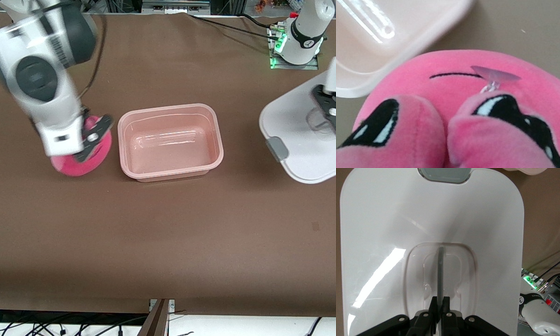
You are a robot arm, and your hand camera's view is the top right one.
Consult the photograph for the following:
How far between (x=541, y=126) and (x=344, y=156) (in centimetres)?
7.4

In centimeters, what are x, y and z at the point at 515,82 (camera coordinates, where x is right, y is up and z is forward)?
(4.2, 0.1, 16.9)

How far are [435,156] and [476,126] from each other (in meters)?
0.02

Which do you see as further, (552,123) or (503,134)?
(552,123)

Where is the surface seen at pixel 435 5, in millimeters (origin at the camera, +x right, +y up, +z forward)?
(-18, 116, 418)

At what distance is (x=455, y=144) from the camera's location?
98mm

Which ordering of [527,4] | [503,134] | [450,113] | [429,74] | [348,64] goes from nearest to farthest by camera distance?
1. [503,134]
2. [450,113]
3. [429,74]
4. [527,4]
5. [348,64]

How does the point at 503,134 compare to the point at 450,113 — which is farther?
the point at 450,113

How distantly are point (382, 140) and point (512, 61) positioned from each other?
0.401 ft

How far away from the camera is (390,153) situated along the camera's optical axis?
0.10 meters

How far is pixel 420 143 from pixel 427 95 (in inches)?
1.91

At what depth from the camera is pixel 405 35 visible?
0.44 metres

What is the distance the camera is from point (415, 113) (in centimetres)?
11.2

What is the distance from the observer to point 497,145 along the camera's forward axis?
0.09 m

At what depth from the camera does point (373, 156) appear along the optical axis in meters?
0.10

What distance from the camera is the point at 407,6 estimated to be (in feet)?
1.40

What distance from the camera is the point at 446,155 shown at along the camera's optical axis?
10.9 cm

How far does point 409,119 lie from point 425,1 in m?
0.34

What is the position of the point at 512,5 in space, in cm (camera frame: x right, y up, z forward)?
(9.6, 11.8, 40.6)

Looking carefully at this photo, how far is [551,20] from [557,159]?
351 millimetres

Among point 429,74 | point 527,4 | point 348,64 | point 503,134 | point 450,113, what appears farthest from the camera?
point 348,64

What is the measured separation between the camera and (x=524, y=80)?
0.571ft

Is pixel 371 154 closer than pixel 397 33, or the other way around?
pixel 371 154
